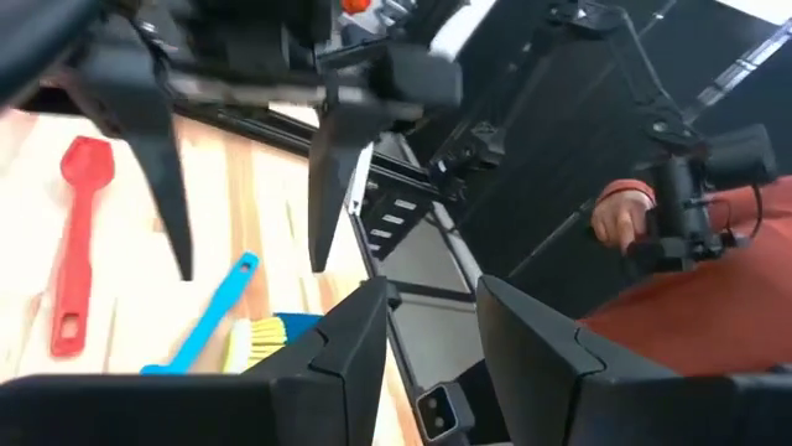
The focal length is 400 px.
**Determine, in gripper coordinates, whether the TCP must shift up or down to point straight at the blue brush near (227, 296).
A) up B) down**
B) down

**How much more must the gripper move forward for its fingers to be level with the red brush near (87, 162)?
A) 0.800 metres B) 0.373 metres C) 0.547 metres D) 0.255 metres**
D) 0.255 metres

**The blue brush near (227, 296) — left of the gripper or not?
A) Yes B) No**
A) Yes

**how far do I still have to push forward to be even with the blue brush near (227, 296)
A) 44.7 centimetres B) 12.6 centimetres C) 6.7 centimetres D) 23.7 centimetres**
D) 23.7 centimetres

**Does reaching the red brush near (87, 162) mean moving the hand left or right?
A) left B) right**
A) left

